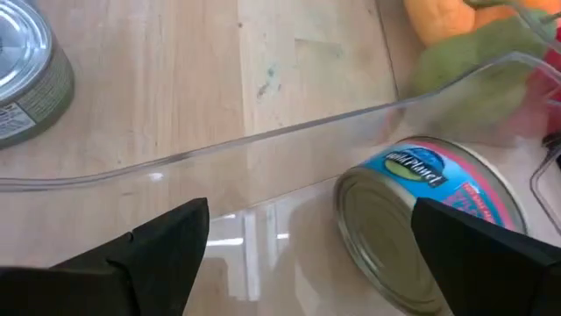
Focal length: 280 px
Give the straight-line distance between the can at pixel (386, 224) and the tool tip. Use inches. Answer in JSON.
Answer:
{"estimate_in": 2}
